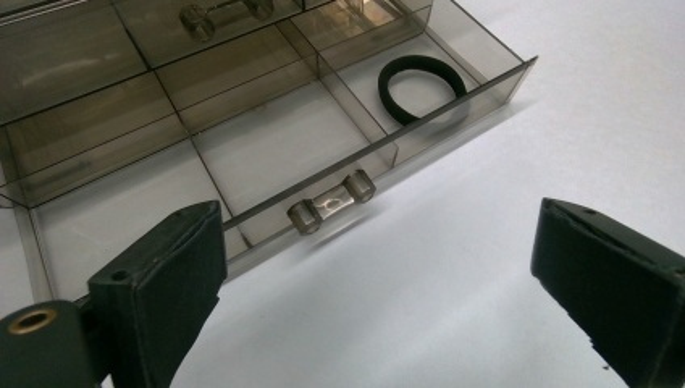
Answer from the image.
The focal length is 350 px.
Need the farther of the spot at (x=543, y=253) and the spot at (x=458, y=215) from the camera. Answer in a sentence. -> Between the spot at (x=543, y=253) and the spot at (x=458, y=215), the object deeper in the scene is the spot at (x=458, y=215).
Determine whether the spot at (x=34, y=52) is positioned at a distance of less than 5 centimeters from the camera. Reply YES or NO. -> NO.
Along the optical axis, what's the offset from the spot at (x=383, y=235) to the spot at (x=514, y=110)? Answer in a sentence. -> The depth of the spot at (x=514, y=110) exceeds that of the spot at (x=383, y=235) by 3.4 centimeters.
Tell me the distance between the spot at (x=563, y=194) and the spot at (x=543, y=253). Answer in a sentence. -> Between the spot at (x=563, y=194) and the spot at (x=543, y=253), the distance is 8.9 centimeters.
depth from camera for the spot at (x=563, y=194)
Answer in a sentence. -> Along the camera's viewing axis, the spot at (x=563, y=194) is 15.9 centimeters out.
